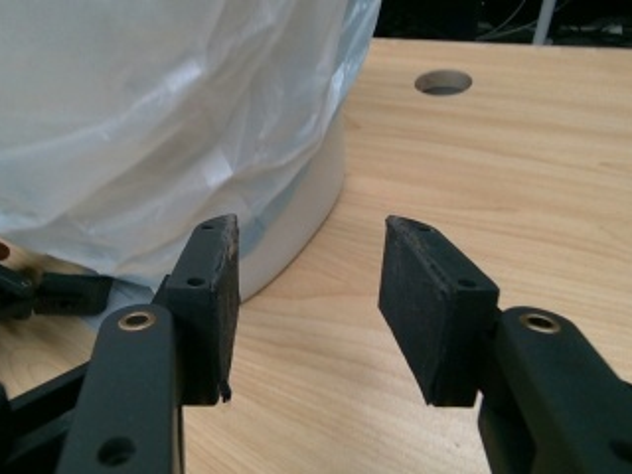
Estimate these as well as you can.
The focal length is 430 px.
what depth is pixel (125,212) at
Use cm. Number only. 16.5
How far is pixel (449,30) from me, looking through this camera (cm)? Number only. 168.1
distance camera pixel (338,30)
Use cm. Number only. 17.5
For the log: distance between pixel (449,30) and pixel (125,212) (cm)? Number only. 179.9
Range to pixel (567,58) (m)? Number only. 0.405
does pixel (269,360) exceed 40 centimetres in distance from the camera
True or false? false
